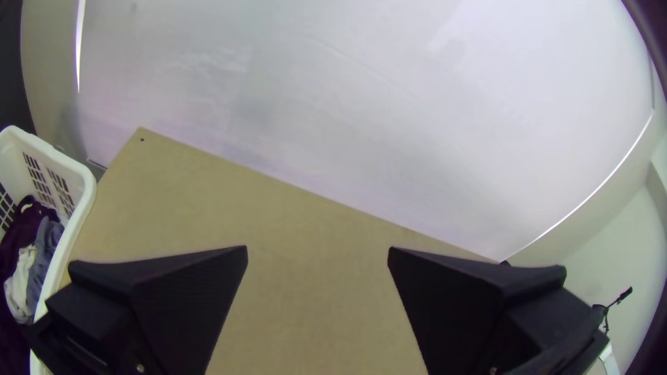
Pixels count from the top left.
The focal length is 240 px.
Q1. How much distance separates the camera from the point at (388, 346), in m?
A1. 0.321m.

Q2. I need to know which of the point at (167, 366) and the point at (472, 87) is farther from the camera.
A2. The point at (472, 87).

Q3. i need the depth for the point at (402, 78)
Report lengths in m.
A3. 0.382m.

Q4. What's the depth of the point at (141, 230) in this frame, in m?
A4. 0.256m.

Q5. How far does the point at (413, 59) lie from the point of view of this shot, in m?
A5. 0.351m.

Q6. How far apart, point to point, are the point at (300, 212) and the point at (167, 366), in m?
A6. 0.363m.

